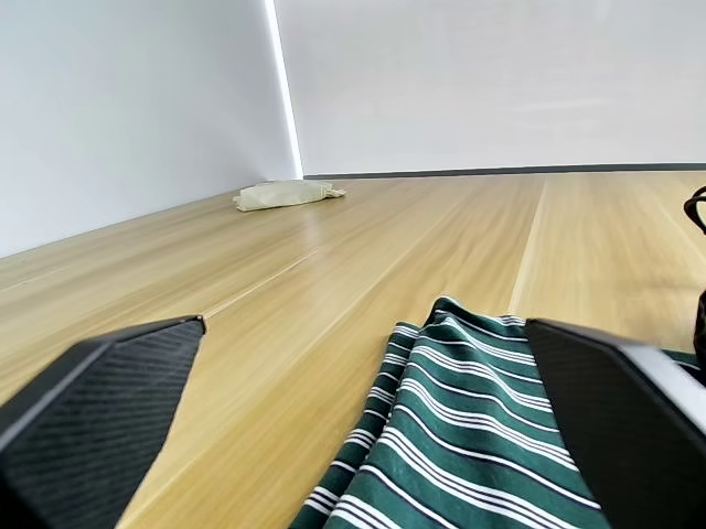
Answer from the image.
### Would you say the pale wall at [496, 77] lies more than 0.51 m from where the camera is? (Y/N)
Y

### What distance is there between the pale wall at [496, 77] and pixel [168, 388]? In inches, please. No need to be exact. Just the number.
34

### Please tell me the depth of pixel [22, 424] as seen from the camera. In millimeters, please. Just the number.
44

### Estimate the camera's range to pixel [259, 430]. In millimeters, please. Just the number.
198

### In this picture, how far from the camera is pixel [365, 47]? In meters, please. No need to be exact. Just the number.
0.78

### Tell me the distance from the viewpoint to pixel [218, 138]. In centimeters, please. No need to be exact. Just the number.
78

